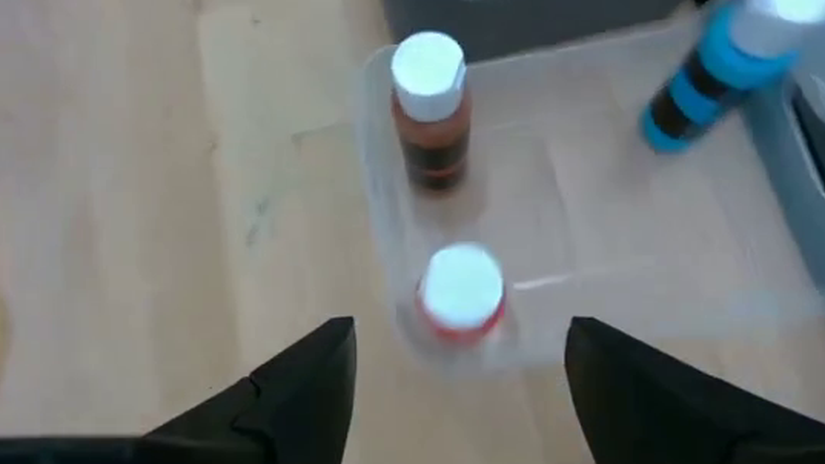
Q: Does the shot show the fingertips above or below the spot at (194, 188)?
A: Below
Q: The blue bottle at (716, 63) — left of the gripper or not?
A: Nope
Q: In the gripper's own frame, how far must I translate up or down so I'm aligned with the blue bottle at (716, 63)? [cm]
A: Up 5.6 centimeters
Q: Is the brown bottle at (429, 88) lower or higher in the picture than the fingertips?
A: Higher
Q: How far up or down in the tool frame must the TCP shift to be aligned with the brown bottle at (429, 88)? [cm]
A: Up 4.8 centimeters
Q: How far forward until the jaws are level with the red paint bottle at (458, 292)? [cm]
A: 4.1 centimeters
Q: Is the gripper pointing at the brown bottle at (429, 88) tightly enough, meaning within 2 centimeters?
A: Nope
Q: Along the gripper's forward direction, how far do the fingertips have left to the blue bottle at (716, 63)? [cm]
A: 11.7 centimeters
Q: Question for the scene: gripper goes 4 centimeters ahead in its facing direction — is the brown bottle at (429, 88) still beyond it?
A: Yep
